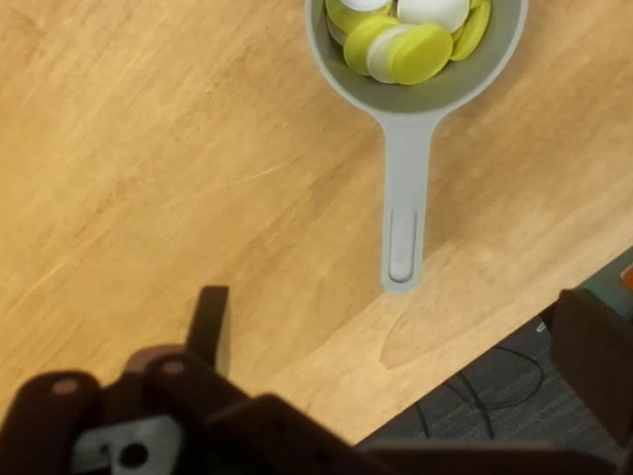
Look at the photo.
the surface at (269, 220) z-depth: 338 mm
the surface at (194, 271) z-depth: 353 mm
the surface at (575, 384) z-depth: 155 mm
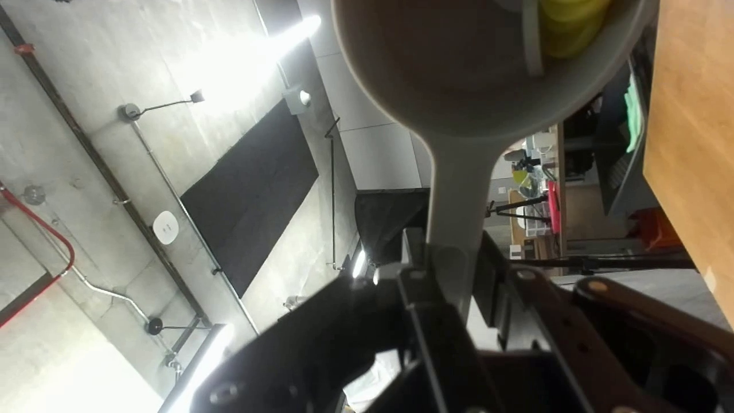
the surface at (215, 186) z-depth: 3727 mm
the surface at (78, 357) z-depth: 2438 mm
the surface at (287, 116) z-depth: 4989 mm
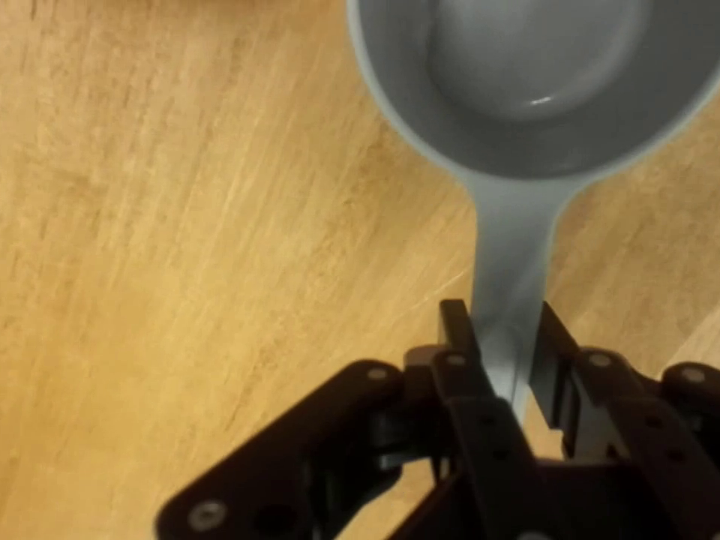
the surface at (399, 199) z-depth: 202 mm
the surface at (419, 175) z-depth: 198 mm
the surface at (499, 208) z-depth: 131 mm
